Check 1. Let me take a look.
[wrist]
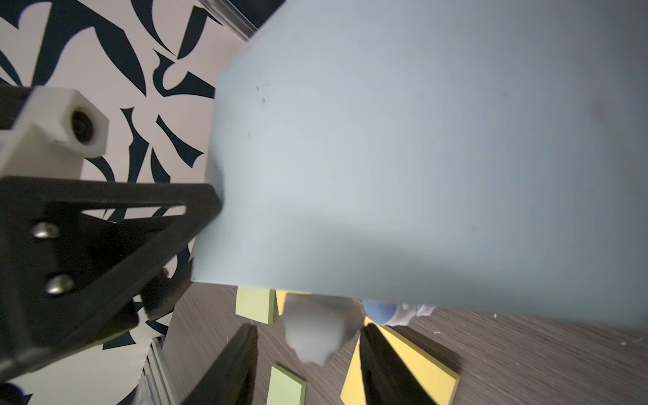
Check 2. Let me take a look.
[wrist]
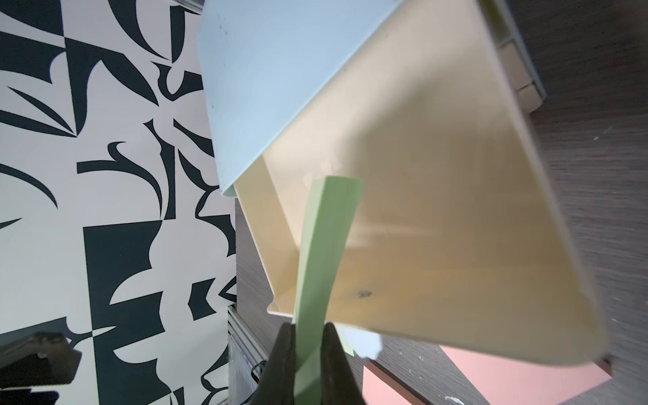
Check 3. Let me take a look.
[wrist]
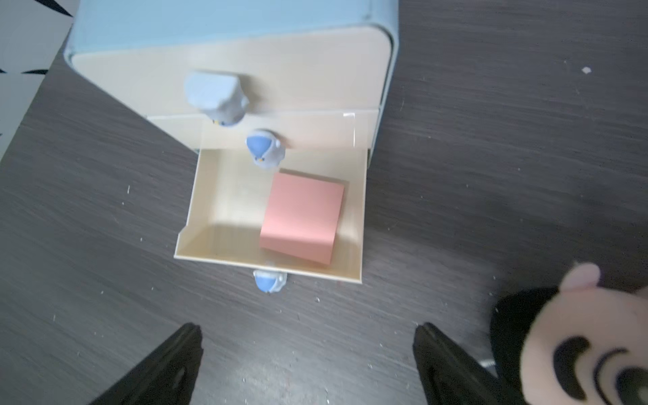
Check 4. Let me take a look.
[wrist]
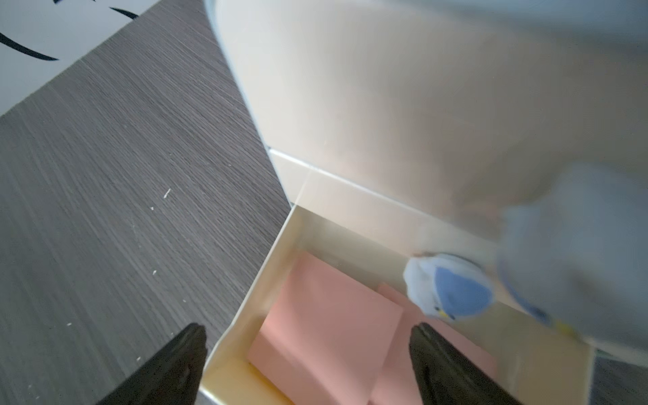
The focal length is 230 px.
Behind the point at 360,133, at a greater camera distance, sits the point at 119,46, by 236 mm.
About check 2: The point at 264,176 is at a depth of 191 mm.
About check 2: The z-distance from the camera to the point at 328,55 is 81 mm.
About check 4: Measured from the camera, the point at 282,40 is 51 mm away.
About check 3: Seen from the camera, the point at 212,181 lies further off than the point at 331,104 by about 111 mm.
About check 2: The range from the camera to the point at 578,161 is 142 mm.
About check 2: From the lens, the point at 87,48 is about 430 mm away.
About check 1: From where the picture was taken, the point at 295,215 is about 75 mm away.
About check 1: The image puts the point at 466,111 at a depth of 47 mm.
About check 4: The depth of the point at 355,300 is 151 mm.
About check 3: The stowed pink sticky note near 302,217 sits 230 mm from the camera.
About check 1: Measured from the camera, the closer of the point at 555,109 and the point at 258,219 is the point at 555,109.
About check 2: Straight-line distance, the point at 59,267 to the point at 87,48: 396 mm.
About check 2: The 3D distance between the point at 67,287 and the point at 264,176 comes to 544 mm.
